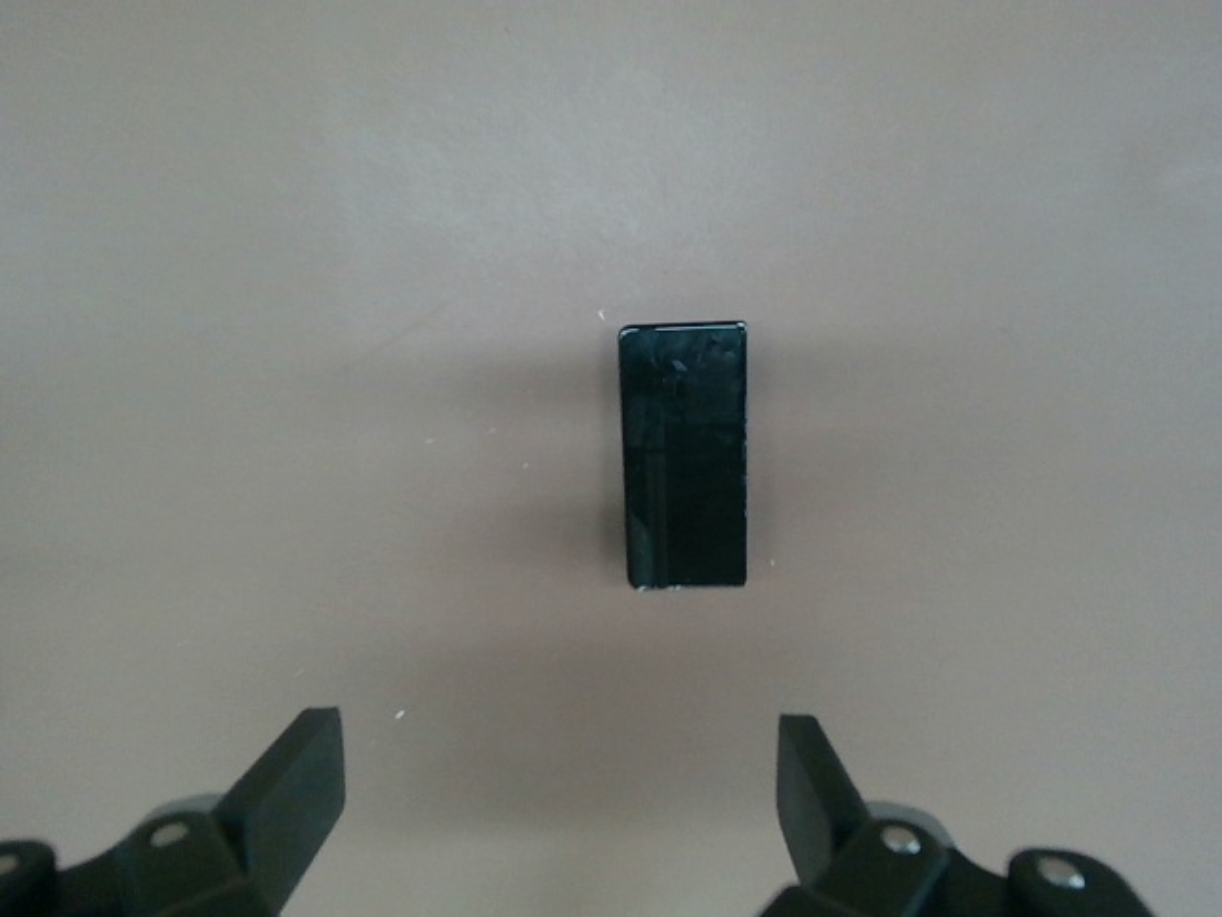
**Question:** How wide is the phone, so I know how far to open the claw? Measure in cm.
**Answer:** 7.0 cm

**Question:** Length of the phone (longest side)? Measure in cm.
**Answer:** 15.6 cm

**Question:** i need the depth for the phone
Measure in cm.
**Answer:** 42.7 cm

